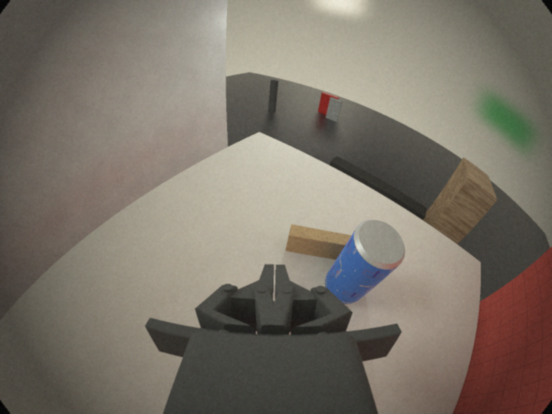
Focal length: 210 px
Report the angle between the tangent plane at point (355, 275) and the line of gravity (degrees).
0°.

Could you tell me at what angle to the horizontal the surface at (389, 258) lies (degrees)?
0°.

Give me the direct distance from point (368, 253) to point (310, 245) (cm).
12.1 cm.

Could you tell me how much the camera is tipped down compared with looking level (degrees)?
47°.

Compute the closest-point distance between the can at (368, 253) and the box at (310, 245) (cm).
0.9 cm.

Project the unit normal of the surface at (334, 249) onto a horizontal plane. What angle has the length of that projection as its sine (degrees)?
90°.

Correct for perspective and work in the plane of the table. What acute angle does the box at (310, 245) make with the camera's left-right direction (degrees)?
10°.

